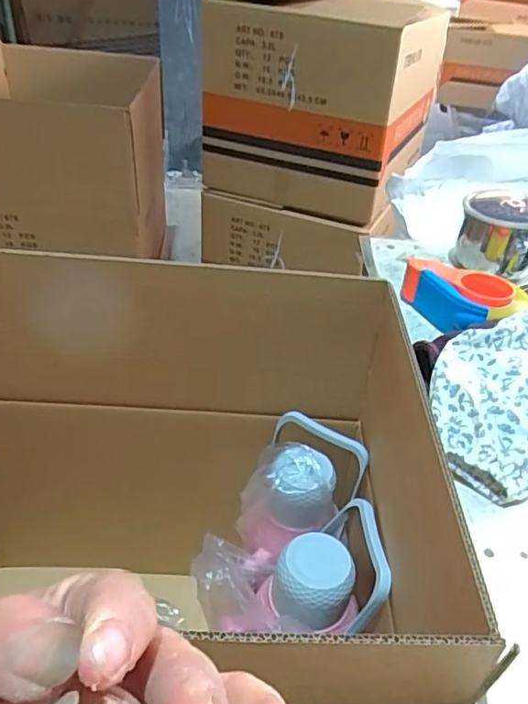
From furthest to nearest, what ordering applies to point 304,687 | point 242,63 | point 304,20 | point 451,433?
point 242,63
point 304,20
point 451,433
point 304,687

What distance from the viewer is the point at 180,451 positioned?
3.083 feet

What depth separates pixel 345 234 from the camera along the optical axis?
1.58m

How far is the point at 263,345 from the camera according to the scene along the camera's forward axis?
32.70 inches

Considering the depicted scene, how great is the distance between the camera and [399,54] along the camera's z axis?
1302 mm

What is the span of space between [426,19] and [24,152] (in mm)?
1033

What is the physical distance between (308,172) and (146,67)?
671 millimetres

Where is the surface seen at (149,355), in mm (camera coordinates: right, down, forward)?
(-167, 7, 851)

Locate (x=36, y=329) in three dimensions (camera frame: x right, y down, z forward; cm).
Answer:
(-32.2, -3.0, 82.8)

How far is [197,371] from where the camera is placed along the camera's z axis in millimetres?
864

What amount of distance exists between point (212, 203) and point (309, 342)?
97.1 cm

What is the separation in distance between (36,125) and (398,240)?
2.979 ft

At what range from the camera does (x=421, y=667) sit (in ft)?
1.16

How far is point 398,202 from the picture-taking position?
3.564ft

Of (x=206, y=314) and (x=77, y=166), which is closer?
(x=206, y=314)

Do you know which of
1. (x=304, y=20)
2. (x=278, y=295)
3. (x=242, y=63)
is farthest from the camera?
(x=242, y=63)

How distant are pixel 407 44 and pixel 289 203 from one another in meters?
0.46

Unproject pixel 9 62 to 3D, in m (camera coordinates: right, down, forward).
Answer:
(-0.859, -0.974, 2.056)

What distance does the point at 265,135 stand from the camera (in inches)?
59.49

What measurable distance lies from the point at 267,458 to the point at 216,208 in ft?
3.38

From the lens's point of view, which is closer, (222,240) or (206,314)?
(206,314)

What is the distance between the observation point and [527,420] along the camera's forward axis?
1.910 ft

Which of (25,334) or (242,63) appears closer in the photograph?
(25,334)
